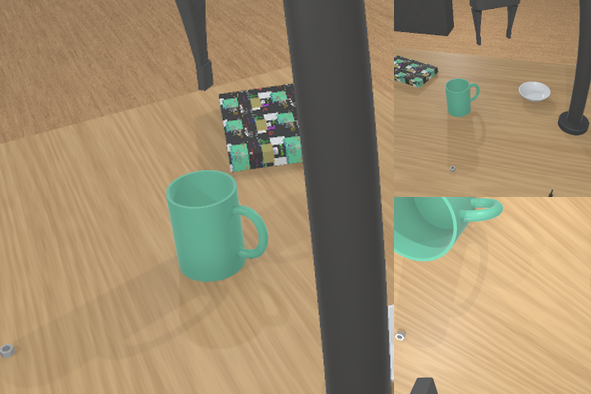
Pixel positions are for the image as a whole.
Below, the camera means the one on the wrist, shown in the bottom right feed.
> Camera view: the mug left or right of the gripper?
Left
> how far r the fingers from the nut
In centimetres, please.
Around 36.1 centimetres
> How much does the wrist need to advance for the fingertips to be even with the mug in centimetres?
Around 23.2 centimetres
